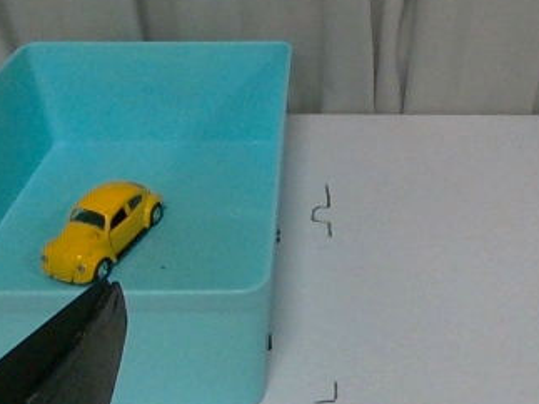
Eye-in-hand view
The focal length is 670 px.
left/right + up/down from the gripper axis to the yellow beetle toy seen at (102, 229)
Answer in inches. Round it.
left by 6 in, down by 8 in

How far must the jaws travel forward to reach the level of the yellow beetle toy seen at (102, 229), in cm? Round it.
29 cm

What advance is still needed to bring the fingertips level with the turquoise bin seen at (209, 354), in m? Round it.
0.17 m

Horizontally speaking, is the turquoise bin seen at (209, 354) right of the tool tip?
no

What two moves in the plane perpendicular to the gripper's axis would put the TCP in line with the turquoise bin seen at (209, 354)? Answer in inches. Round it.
left by 3 in, down by 8 in

